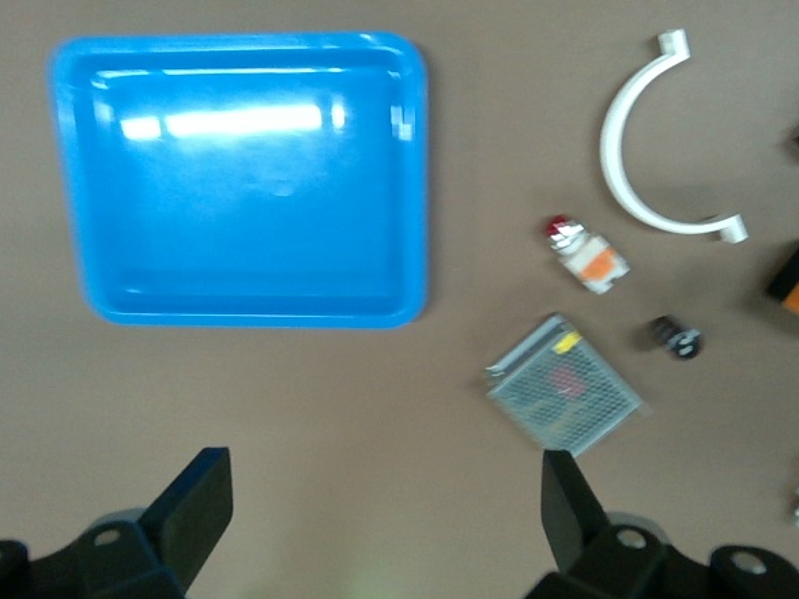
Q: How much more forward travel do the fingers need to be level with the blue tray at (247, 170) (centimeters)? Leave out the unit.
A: 35.3
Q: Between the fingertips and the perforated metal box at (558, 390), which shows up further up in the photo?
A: the perforated metal box at (558, 390)
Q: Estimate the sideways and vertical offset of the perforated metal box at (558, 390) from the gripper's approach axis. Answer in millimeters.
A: right: 144 and down: 74
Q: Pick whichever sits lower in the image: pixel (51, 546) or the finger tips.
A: pixel (51, 546)
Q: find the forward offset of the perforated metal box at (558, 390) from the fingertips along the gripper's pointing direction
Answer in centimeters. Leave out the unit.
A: 33.9
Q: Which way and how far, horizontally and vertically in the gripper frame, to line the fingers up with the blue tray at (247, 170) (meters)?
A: left: 0.155 and up: 0.136
